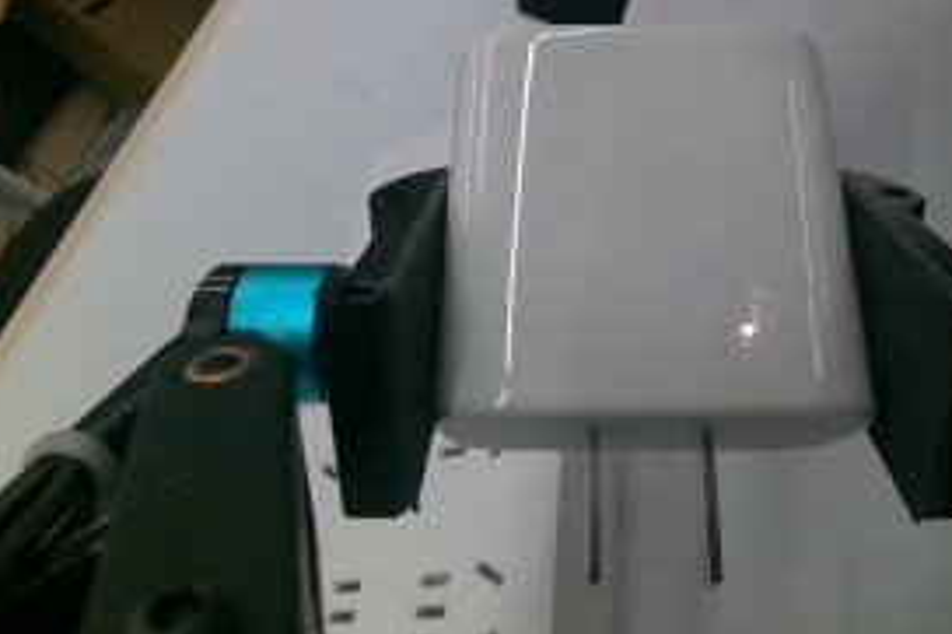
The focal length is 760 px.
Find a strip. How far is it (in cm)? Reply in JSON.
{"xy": [414, 597], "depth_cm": 16.8}
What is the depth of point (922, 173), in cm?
20.2
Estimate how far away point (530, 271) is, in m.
0.078
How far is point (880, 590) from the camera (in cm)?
15.3
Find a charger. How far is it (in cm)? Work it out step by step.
Pixel: (642, 236)
Opposite edges: (449, 238), (845, 238)
Apparent size = 845 − 449 = 396 px
True size ≈ 4.1 cm
Distance = focal length × true size ÷ apparent size = 760 × 4.1 ÷ 396 = 7.9 cm
